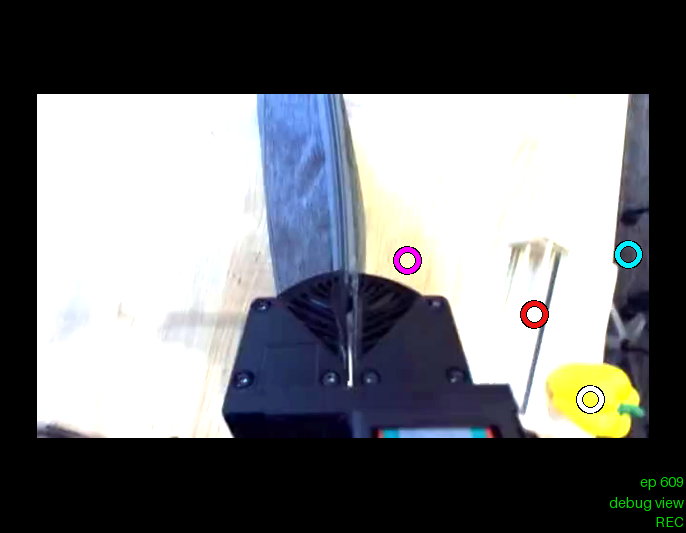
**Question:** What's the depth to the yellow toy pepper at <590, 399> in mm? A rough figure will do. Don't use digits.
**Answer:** two hundred eighty-five millimetres

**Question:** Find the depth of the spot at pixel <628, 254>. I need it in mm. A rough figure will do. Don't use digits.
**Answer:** one thousand five hundred thirty-six millimetres

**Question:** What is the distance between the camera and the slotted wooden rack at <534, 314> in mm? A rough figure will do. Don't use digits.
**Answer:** three hundred thirty-four millimetres

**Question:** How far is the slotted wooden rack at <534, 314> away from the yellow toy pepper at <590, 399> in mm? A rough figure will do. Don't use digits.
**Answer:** eighty-one millimetres

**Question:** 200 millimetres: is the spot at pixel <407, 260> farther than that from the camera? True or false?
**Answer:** true

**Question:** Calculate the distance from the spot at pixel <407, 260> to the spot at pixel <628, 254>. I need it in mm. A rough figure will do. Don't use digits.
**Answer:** one thousand six hundred sixty-two millimetres

